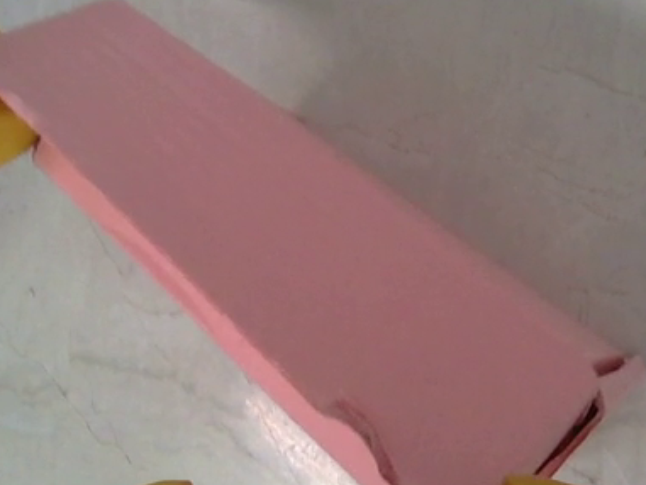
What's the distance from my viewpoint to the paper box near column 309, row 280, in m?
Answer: Around 0.129m.
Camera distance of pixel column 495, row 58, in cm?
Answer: It's roughly 22.5cm from the lens.
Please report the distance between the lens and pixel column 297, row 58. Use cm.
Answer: 26.4cm or so.
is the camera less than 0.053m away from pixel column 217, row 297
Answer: no
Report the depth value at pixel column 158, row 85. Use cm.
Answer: It's 16.0cm away.
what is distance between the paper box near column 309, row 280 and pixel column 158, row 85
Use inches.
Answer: Close to 2.6in.
